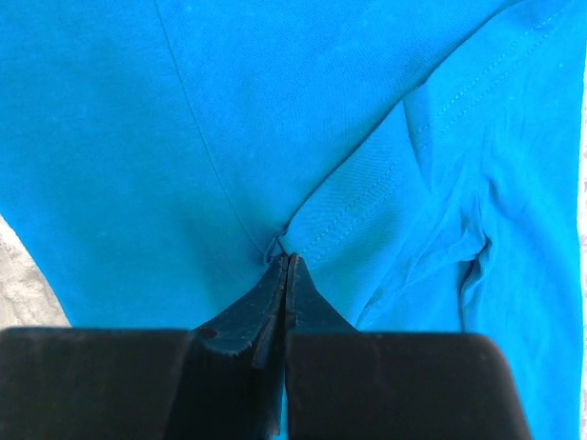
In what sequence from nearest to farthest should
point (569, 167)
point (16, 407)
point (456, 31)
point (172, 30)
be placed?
point (16, 407) → point (172, 30) → point (456, 31) → point (569, 167)

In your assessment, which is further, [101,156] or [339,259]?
[339,259]

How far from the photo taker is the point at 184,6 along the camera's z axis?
0.367 ft

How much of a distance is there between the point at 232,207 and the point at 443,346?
0.115 m

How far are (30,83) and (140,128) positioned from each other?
0.031 metres

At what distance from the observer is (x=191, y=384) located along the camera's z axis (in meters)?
0.035

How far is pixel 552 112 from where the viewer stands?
16.5 centimetres

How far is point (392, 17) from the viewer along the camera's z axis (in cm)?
13.1

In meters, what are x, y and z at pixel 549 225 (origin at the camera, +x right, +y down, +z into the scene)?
(0.131, 0.003, 0.187)

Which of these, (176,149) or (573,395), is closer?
(176,149)

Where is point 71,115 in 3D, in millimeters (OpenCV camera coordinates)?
(-67, -32, 114)

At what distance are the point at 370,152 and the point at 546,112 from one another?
9.0 centimetres

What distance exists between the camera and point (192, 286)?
14.8 centimetres

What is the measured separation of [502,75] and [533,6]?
0.086 feet

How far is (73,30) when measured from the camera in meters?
0.106

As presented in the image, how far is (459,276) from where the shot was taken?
0.188 m

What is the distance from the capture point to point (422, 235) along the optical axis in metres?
0.168

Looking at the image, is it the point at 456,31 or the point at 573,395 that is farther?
the point at 573,395

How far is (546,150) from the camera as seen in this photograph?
172 mm

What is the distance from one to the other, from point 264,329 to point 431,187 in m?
0.109

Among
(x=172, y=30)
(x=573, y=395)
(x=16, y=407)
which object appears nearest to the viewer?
(x=16, y=407)

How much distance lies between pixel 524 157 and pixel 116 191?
17.3cm

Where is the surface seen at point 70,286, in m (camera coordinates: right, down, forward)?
(-0.079, 0.024, 0.135)
